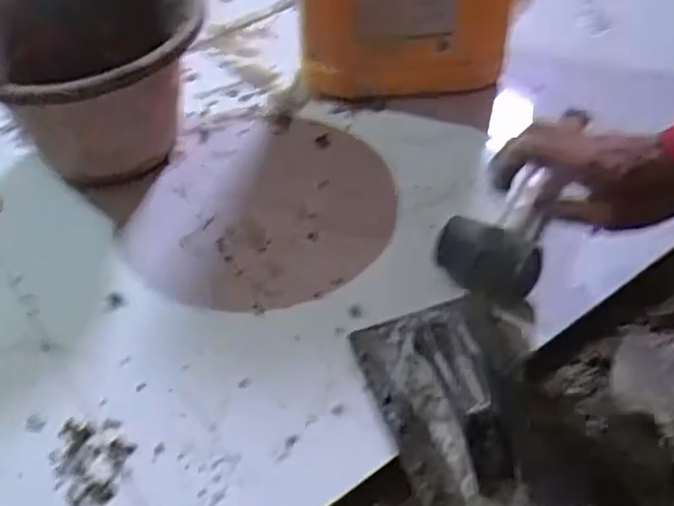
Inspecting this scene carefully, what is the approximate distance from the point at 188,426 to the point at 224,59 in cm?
52.2

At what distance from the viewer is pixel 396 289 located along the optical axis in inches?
25.06

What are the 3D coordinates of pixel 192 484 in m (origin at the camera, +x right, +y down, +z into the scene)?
(-0.106, 0.169, 0.521)

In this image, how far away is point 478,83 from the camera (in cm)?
82.8

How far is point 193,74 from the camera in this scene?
0.884m

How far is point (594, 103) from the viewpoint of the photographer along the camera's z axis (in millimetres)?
934

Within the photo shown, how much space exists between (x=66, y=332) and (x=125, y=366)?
70 mm

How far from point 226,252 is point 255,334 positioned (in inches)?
4.18

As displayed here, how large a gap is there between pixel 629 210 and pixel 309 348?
0.269 m

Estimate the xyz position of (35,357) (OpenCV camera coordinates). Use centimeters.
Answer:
(-25.9, 9.0, 59.4)

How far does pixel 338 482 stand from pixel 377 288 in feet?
0.595

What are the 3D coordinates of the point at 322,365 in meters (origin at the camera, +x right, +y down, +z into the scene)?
(-0.013, 0.092, 0.589)

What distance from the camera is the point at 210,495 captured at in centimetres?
51.6

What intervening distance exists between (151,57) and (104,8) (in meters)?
0.153

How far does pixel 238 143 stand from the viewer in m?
0.789

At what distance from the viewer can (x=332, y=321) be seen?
61.9 cm

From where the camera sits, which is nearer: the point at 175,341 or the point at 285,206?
the point at 175,341

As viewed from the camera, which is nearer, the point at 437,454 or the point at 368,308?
the point at 437,454

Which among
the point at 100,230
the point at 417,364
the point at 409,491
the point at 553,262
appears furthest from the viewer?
the point at 100,230

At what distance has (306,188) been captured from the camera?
74.5cm

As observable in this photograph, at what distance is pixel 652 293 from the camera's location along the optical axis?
0.656 metres

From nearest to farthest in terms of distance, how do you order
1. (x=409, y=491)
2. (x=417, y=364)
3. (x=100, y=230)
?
(x=409, y=491) → (x=417, y=364) → (x=100, y=230)

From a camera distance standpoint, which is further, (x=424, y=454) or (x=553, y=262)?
(x=553, y=262)
